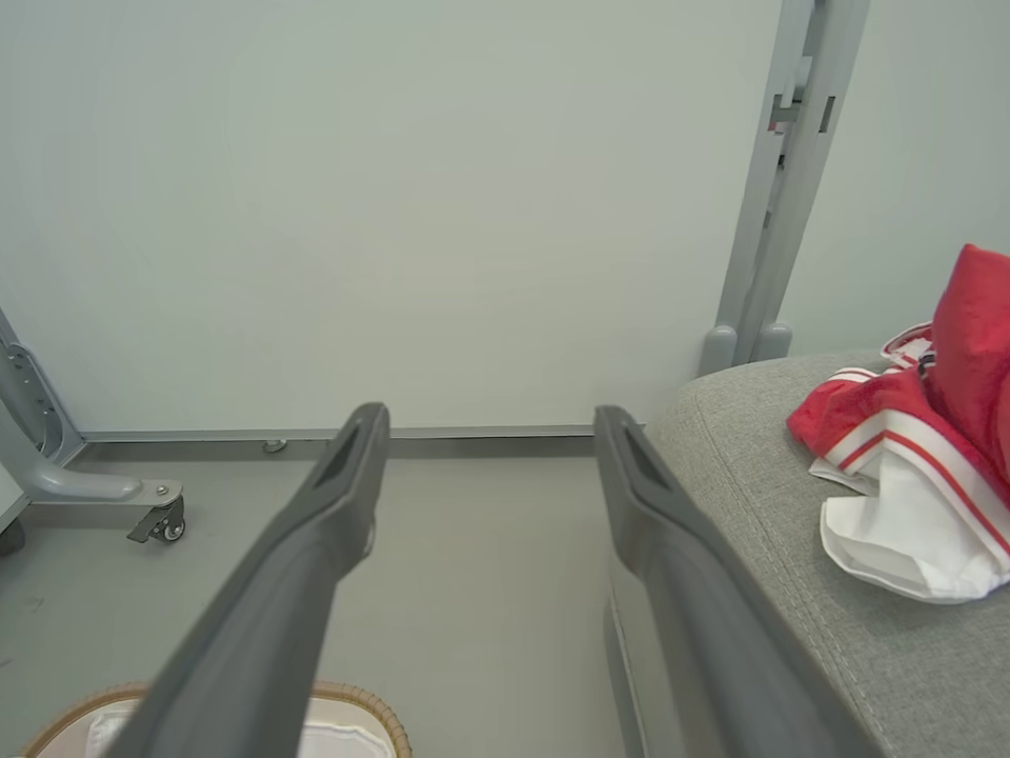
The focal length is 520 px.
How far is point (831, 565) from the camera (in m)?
0.247
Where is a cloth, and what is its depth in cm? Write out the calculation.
Position in the image: (990, 438)
Opposite edges: (959, 600), (989, 252)
Size in the image = √((989 − 959)² + (600 − 252)²) = 349 px
Real size ≈ 13.9 cm
Depth = focal length × real size / size in the image = 520 × 13.9 / 349 = 20.7 cm
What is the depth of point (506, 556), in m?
0.661
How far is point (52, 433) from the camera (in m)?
0.765
